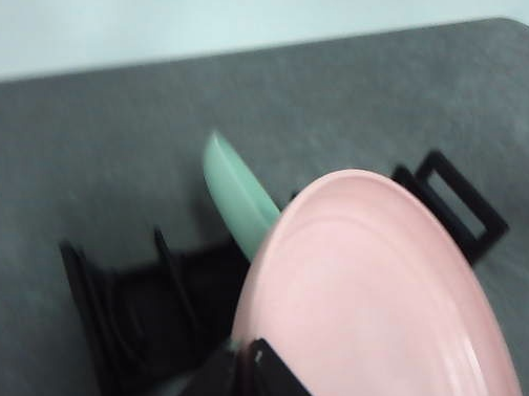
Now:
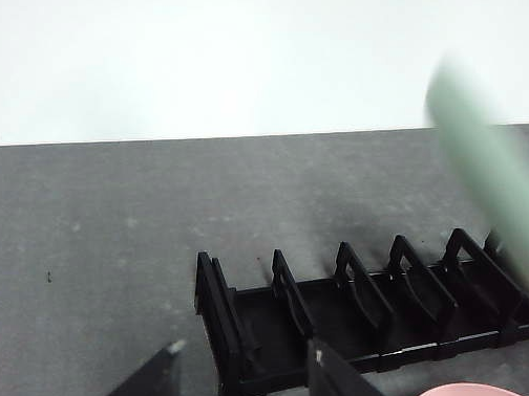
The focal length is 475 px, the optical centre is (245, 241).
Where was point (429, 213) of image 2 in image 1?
[336, 146]
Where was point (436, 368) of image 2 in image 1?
hidden
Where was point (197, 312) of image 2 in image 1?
[73, 302]
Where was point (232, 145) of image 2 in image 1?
[114, 78]
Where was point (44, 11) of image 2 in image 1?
out of view
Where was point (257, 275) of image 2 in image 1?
[145, 246]
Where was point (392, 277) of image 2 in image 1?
hidden
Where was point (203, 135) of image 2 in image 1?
[77, 68]
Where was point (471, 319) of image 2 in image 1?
hidden
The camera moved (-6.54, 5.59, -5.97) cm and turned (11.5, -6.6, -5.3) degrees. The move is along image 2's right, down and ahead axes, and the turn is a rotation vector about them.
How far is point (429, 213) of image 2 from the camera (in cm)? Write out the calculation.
Same point in image 1: (336, 146)
Lens distortion: small
With the camera's turn undone = (336, 146) rotated by (-11.5, 6.6, 5.3) degrees = (396, 253)
Parallax in y = 253 - 213 = 40 px
Pixels from centre = 253 - 241 = 12 px
Depth = (focal length * move down - pixels from centre * move ahead) / parallax = (475 * 5.59 - 12 * (-5.97)) / 40 = (2655.25 - (-71.64)) / 40 = 2726.89 / 40 = 68.2 cm
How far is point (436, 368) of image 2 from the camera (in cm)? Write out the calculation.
Same point in image 1: hidden, so can't triangulate
Estimated depth ~ 47.8 cm
